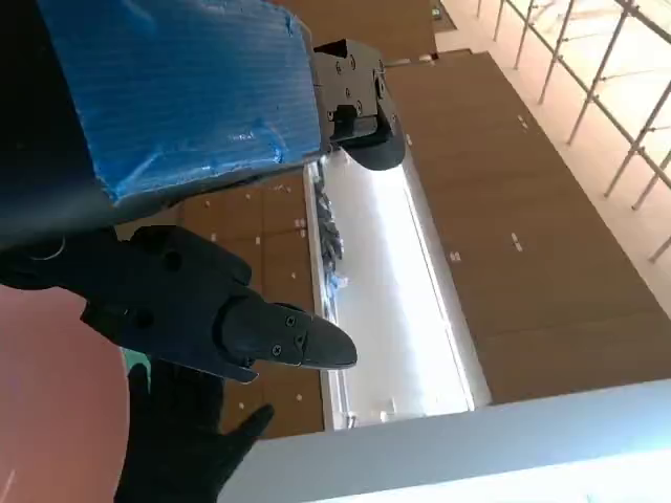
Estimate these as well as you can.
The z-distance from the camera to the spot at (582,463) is 0.95 m.
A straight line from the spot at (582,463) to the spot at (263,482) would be 0.76 m long.
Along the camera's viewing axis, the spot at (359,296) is 2.55 m out.
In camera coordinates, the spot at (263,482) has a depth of 1.01 m.
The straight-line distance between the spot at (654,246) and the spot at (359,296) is 1.83 m.
